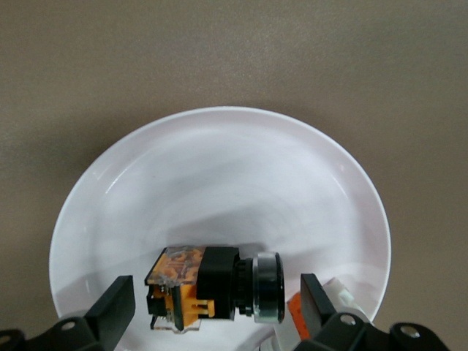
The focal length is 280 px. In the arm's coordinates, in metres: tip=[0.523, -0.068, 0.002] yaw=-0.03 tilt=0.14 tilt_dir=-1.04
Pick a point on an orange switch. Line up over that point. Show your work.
Orange switch: pixel (214, 287)
Where the gripper would land: (216, 279)
Gap right in the picture ≈ -0.001 m
Gap up in the picture ≈ 0.011 m, ignoring height (the point only appears below the landing spot because of the viewpoint)
Picture right, in the arm's axes = (cos(yaw), sin(yaw)) = (cos(-0.03), sin(-0.03)) = (1.000, -0.030)
Picture up, in the arm's axes = (-sin(yaw), cos(yaw)) = (0.030, 1.000)
Move = gap right × picture right + gap up × picture up = -0.001 × (1.000, -0.030) + 0.011 × (0.030, 1.000) = (-0.001, 0.011) m
Goal = tip + move = (0.523, -0.068) + (-0.001, 0.011) = (0.522, -0.057) m
Length of the move = √((-0.001)² + 0.011²) = 0.011 m
Lined up already (within 0.02 m)? 0.011 < 0.02, so yes
